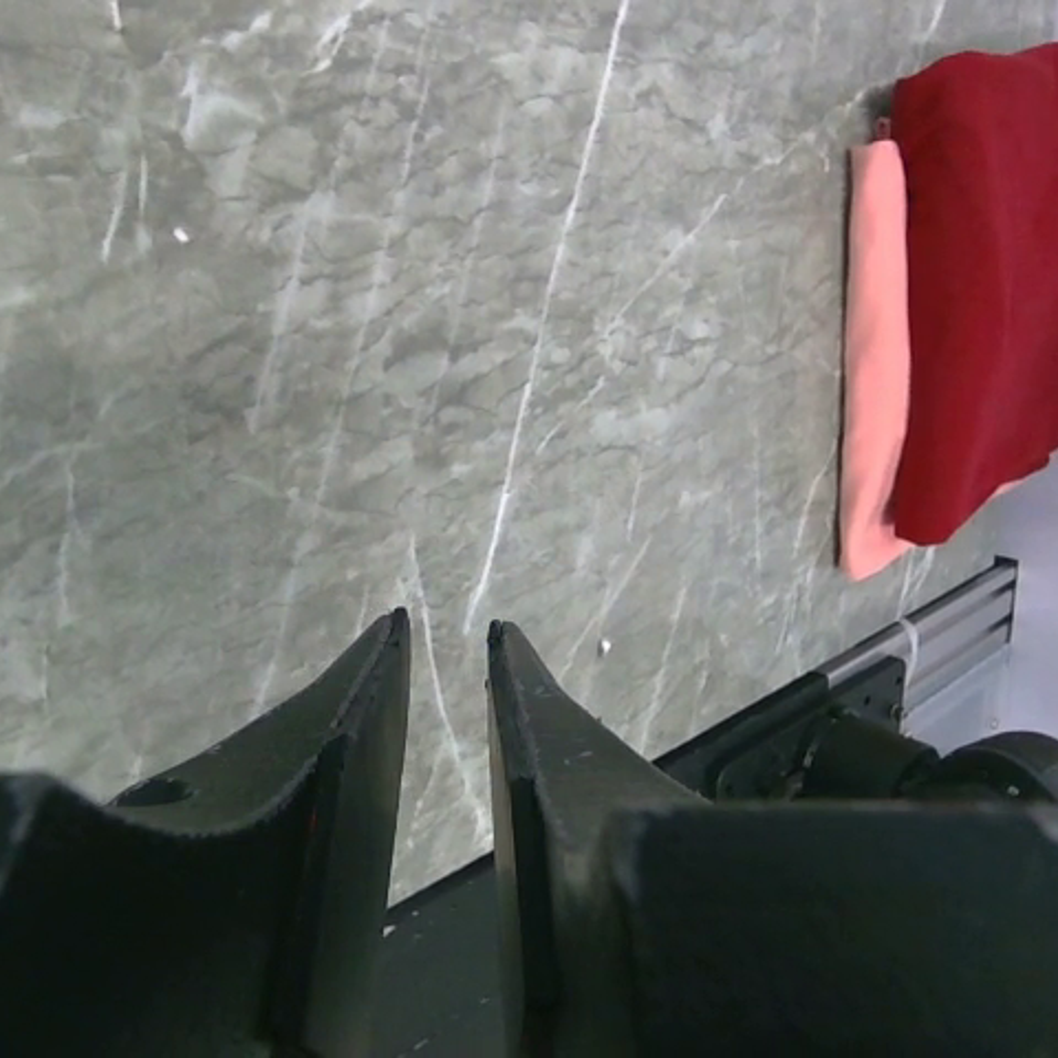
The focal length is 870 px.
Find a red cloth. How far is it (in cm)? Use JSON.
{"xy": [1017, 144], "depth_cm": 41.6}
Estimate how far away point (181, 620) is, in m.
0.266
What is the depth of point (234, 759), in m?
0.084
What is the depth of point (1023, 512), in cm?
66.6
